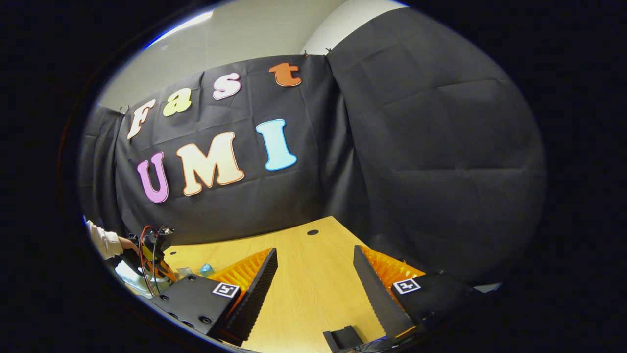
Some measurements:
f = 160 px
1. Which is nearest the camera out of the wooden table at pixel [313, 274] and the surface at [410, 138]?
the wooden table at pixel [313, 274]
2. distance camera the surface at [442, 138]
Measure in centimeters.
42.5 centimeters
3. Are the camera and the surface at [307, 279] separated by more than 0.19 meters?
yes
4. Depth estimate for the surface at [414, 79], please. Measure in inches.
16.6 inches
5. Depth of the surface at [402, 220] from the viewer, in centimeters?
70.0 centimeters
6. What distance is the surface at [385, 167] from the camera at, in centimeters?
73.2 centimeters
